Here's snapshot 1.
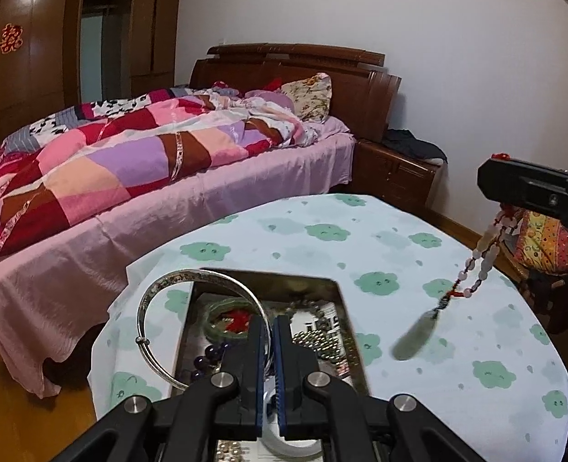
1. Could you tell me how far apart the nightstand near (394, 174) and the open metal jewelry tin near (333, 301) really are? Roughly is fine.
145 cm.
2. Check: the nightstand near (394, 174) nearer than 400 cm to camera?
Yes.
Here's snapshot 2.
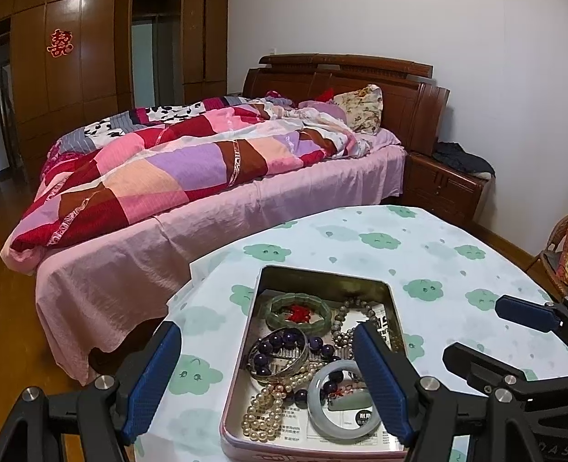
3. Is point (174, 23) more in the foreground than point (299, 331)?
No.
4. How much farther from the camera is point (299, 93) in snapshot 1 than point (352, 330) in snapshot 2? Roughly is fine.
142 cm.
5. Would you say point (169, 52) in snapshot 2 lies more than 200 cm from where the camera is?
Yes.
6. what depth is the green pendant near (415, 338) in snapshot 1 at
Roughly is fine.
28 cm.
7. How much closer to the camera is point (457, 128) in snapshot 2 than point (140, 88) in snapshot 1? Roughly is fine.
108 cm.
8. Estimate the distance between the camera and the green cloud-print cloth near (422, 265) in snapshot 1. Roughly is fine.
39 cm.
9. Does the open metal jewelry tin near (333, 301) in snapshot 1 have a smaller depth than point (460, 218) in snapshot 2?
Yes.
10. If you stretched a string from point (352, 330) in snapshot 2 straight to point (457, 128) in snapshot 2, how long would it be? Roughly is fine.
189 cm.
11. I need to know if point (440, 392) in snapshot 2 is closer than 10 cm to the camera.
Yes.
